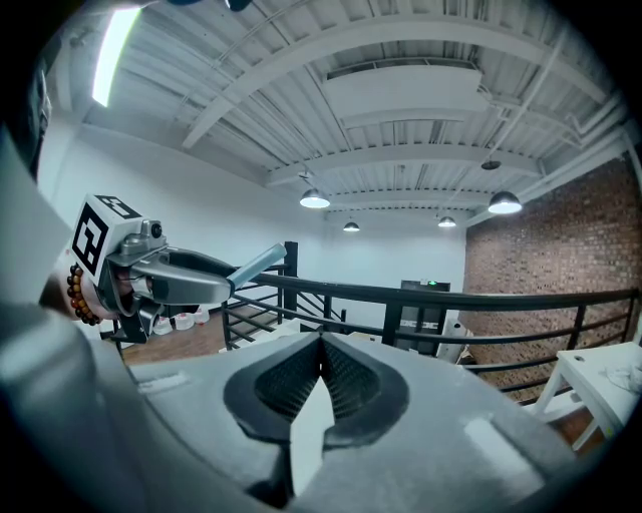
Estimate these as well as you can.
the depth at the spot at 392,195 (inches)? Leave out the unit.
159.2
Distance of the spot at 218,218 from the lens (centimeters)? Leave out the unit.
253.1
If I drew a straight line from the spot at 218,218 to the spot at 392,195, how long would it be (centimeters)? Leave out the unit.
447.3
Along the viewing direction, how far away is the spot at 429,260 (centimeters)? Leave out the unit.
520.1
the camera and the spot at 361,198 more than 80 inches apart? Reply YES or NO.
YES.
